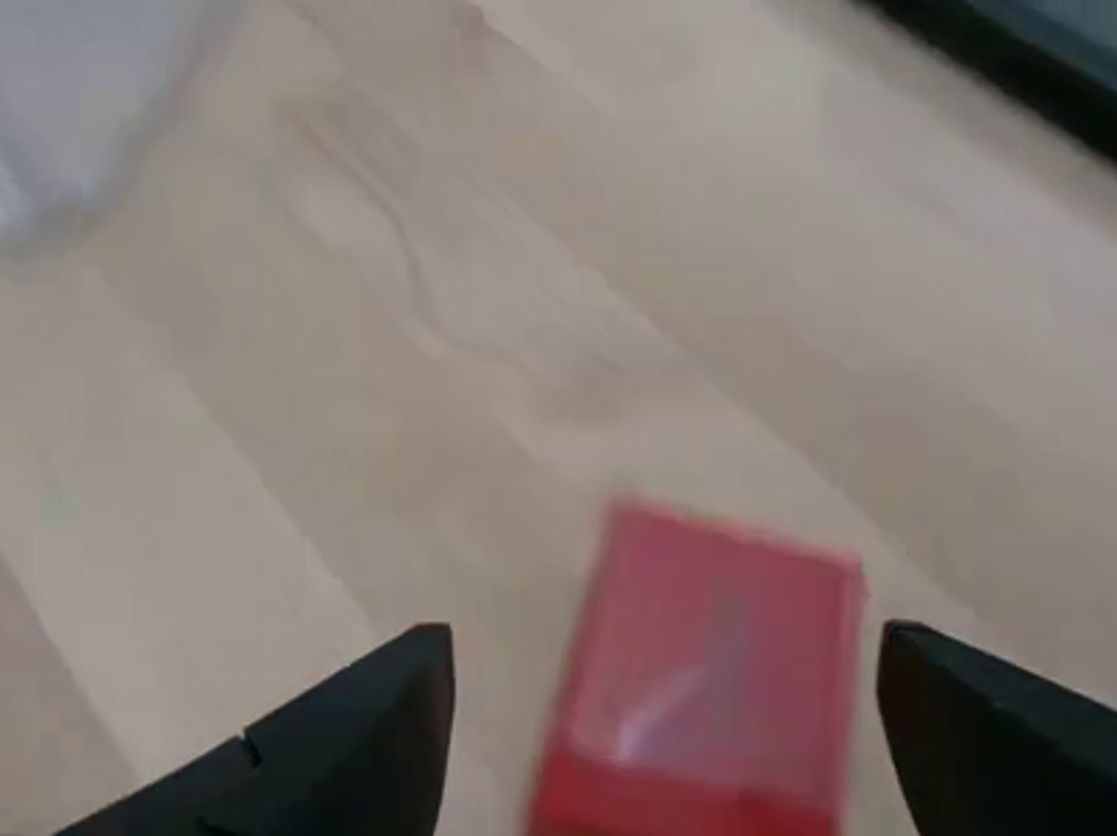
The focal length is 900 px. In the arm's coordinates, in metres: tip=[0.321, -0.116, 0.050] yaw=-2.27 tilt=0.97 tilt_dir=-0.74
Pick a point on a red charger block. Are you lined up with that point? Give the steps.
Red charger block: at (698, 737)
Spot straight below the gripper: (637, 739)
Gap right in the image ≈ 0.009 m
Gap up in the image ≈ 0.001 m
Image right, in the arm's axes = (cos(yaw), sin(yaw)) = (cos(-2.27), sin(-2.27)) = (-0.644, -0.765)
Image up, in the arm's axes = (-sin(yaw), cos(yaw)) = (0.765, -0.644)
Move = gap right * image right + gap up * image up = 0.009 * (-0.644, -0.765) + 0.001 * (0.765, -0.644) = (-0.005, -0.008) m
New position = tip + move = (0.321, -0.116) + (-0.005, -0.008) = (0.316, -0.124) m
Length of the move = sqrt((-0.005)^2 + (-0.008)^2) = 0.009 m
Lined up (within 0.02 m)? 0.009 < 0.02, so yes
